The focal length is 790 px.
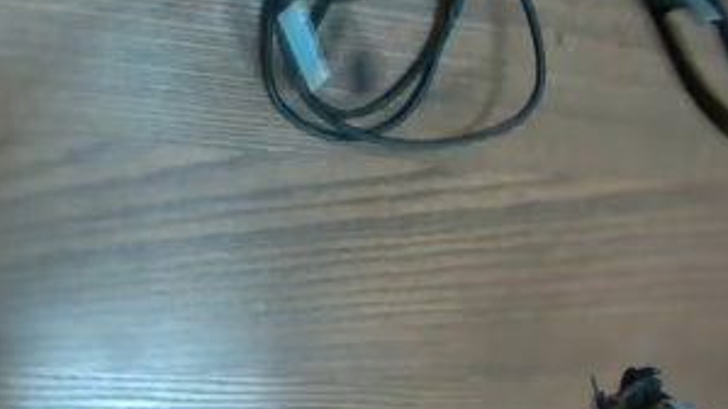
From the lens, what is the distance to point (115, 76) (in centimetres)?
37.2

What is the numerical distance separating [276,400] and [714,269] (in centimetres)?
27.3

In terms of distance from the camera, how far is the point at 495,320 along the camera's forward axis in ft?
1.540

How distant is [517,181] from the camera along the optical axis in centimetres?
45.8

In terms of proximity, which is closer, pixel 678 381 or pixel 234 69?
pixel 234 69

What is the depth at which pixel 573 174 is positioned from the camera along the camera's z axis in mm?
469

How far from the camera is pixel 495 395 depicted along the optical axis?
479 millimetres

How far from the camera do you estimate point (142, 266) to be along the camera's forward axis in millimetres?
395

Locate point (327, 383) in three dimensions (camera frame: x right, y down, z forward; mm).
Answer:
(-22, 97, 442)

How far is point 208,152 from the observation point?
39.5 cm

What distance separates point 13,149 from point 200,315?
0.420ft

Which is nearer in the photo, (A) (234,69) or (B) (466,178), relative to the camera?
(A) (234,69)

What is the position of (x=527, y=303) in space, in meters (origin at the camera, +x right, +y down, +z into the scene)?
(0.089, 0.054, 0.474)

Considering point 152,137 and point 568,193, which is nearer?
point 152,137

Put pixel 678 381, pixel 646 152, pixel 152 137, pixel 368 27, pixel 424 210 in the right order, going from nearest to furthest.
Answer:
1. pixel 152 137
2. pixel 368 27
3. pixel 424 210
4. pixel 646 152
5. pixel 678 381

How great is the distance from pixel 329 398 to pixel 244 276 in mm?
86

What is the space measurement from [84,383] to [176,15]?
19.3cm

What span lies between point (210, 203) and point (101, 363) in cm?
10.0

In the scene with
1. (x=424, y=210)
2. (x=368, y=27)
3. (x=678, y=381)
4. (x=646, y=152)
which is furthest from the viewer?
(x=678, y=381)

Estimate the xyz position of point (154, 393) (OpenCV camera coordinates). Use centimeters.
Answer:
(-11.0, 9.8, 41.0)

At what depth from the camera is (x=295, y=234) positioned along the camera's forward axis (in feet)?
1.376

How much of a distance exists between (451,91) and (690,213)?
16.9 centimetres

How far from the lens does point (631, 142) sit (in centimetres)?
47.7
